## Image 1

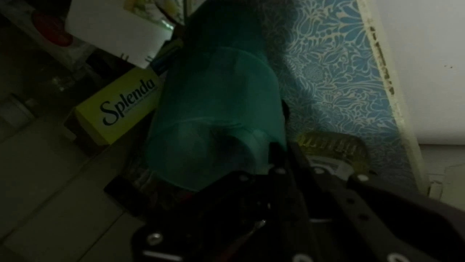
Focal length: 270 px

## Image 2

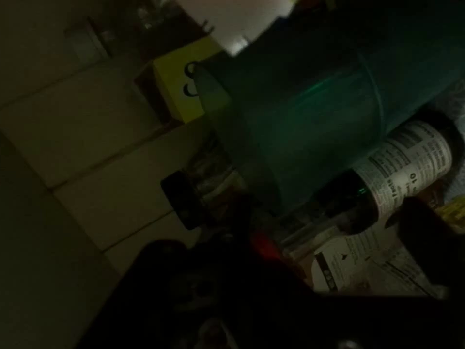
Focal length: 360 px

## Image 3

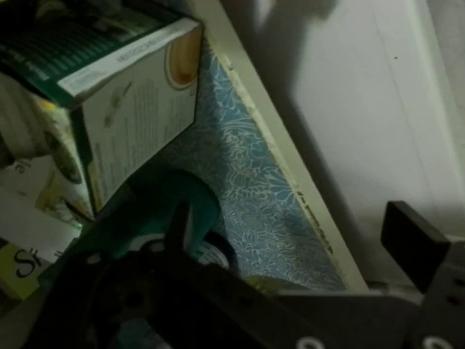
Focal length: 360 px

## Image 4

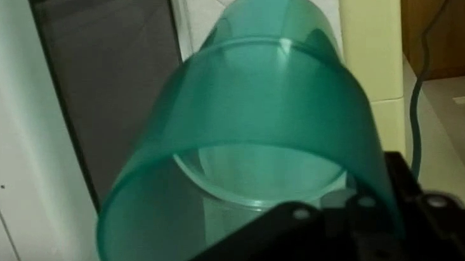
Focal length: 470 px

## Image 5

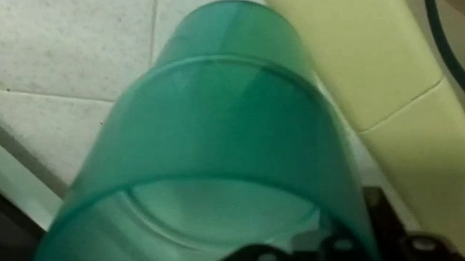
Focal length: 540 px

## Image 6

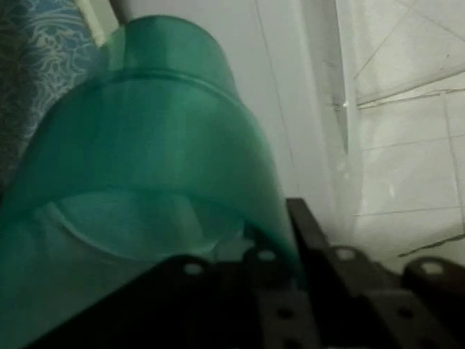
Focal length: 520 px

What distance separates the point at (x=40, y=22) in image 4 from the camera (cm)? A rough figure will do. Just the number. 23
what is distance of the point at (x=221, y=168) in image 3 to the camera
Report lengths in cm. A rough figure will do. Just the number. 29
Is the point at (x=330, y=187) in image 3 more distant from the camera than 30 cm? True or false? True.
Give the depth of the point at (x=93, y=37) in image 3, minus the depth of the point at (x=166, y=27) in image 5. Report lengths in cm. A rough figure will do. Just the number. -7
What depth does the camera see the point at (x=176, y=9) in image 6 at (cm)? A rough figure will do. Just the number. 34
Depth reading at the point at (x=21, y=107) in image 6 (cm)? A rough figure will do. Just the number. 29
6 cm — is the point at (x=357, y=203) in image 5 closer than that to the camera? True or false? False.
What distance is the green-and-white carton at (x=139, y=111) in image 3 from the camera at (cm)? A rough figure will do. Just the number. 20
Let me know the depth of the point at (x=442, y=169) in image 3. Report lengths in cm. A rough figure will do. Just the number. 30
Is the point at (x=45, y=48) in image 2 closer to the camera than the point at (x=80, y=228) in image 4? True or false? False.
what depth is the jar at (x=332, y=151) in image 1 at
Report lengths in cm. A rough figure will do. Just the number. 27
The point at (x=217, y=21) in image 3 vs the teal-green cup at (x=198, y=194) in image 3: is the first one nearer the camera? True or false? True.
